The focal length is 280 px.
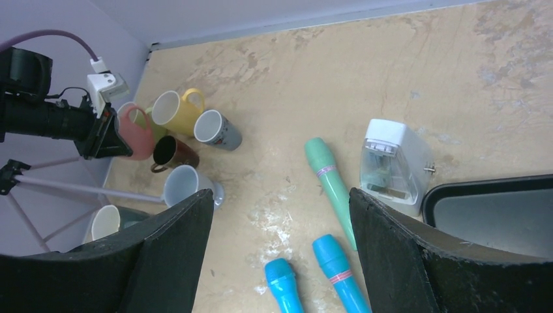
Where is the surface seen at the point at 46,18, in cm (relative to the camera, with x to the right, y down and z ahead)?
(-58.2, -35.1, 69.4)

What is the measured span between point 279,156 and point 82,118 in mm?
348

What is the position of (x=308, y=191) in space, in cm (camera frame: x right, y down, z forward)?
(4.9, 5.7, 52.3)

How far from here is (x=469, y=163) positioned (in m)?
0.425

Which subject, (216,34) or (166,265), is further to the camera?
(216,34)

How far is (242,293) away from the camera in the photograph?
51.9cm

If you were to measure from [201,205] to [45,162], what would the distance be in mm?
822

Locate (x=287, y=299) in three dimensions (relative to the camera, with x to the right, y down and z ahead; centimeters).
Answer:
(0.9, 21.8, 44.2)

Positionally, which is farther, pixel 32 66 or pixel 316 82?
pixel 316 82

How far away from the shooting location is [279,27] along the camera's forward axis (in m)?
0.681

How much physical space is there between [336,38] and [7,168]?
70.7cm

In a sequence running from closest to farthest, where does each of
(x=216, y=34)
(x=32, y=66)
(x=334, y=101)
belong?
(x=32, y=66) < (x=334, y=101) < (x=216, y=34)

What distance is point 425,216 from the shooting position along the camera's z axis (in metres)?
0.412

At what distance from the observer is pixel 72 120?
45.2 centimetres

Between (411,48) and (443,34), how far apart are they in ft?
0.182

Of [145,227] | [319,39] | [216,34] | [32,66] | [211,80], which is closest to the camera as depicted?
[145,227]

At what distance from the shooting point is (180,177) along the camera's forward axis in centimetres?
56.2

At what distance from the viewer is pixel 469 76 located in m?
0.462

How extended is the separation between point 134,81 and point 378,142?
0.865 metres

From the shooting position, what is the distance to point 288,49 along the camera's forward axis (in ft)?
2.119

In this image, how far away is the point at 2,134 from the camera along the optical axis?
1.321 ft

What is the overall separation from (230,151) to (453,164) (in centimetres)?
42.7

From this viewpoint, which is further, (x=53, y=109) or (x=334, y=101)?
(x=334, y=101)
